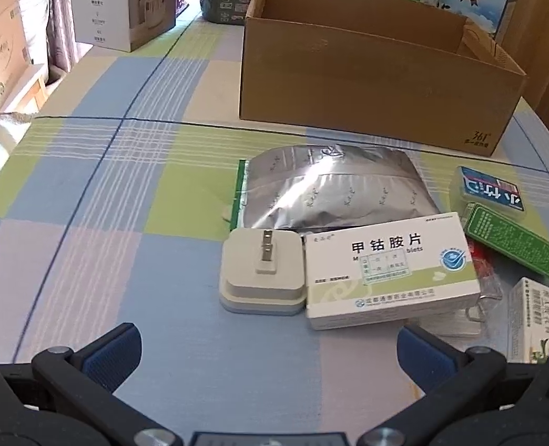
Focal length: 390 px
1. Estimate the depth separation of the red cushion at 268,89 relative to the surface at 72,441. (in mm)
This image doesn't seem to have a red cushion in it.
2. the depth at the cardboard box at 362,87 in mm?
approx. 408mm
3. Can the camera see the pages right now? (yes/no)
no
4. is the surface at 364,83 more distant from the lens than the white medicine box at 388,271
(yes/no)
yes
